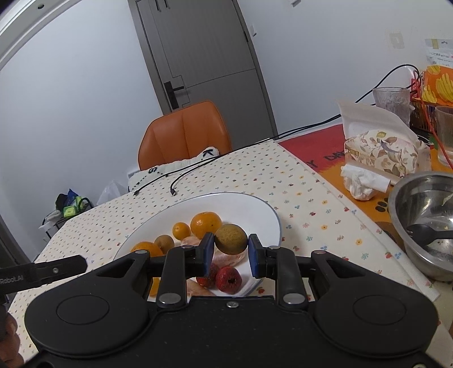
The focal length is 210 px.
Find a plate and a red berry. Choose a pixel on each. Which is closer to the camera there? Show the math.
Plate: at (254, 209), depth ≈ 25.4 cm
Red berry: at (228, 280), depth ≈ 17.8 cm
Comparison: 17.8 < 25.4
Closer: red berry
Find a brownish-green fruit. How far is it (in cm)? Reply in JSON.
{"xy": [231, 239], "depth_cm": 12.8}
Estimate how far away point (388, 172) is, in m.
0.242
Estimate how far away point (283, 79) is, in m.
1.313
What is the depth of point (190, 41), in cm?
140.6
